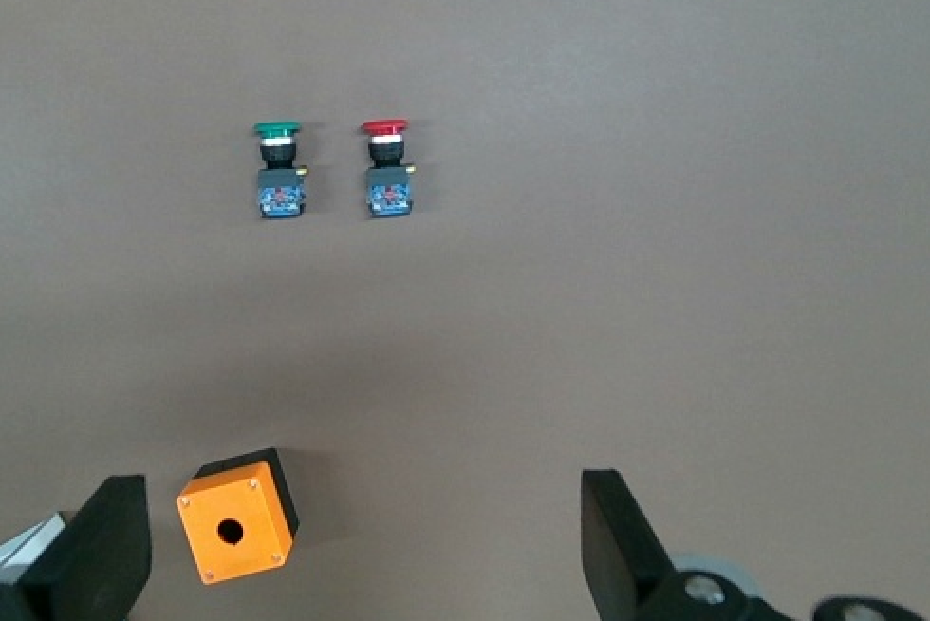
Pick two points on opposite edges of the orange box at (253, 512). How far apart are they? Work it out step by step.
True span ≈ 8.7 cm
Opposite edges: (187, 533), (290, 501)
Span in the image = √((290 - 187)² + (533 - 501)²) = 108 px
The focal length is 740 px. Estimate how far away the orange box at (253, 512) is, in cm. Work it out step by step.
Distance = focal length · true span / span in the image = 740 · 8.7 / 108 = 59.6 cm
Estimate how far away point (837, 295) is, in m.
0.618
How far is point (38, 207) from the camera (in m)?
0.644
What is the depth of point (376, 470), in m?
0.651
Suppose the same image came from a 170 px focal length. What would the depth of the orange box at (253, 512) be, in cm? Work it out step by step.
Distance = focal length · true span / span in the image = 170 · 8.7 / 108 = 13.7 cm
